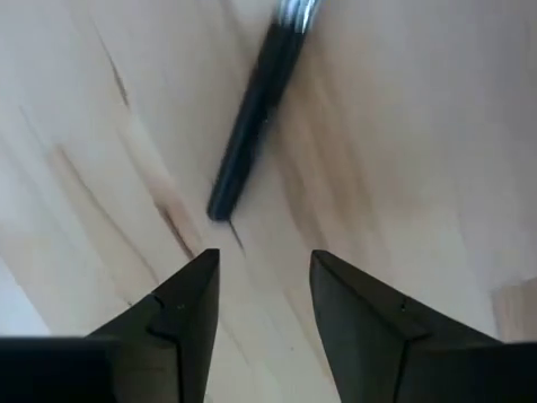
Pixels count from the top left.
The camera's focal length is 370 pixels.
Does the robot need to move its hand up or down, as its camera sees things, to point at the thin dark-handled brush located at (252, 121)? Reply in plain English.
Answer: To point right at the thin dark-handled brush located at (252, 121), the image-frame shift for the gripper is up.
How far in front of the tool tip does the thin dark-handled brush located at (252, 121) sit along the approach axis, ignoring sideways offset? No need to be exact. Reply in plain English.
Answer: In the pointing direction, the distance still to close between the jaws and the thin dark-handled brush located at (252, 121) is 0.03 m.
